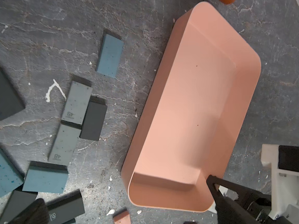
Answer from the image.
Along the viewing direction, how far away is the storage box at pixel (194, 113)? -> around 30.8 centimeters
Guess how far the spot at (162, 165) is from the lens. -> around 29.1 centimeters
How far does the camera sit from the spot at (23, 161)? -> around 18.2 centimeters
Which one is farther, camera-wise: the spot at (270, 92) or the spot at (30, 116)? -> the spot at (270, 92)
